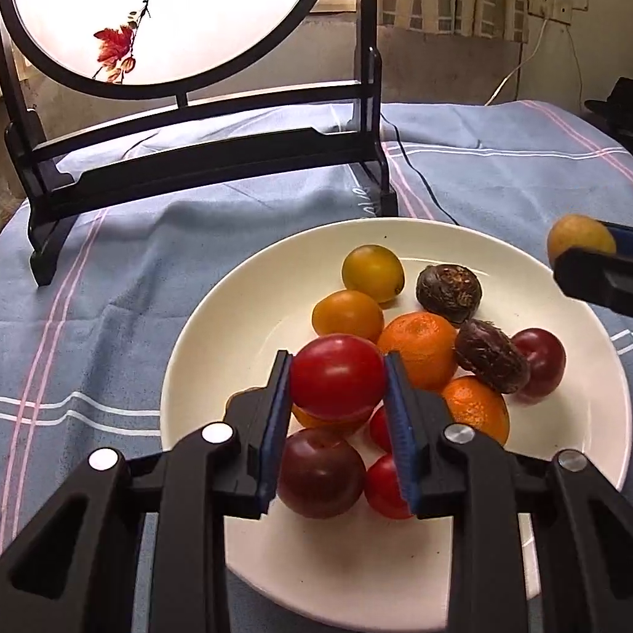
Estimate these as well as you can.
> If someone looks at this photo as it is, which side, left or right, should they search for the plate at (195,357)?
Left
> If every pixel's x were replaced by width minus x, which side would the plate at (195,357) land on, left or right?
Right
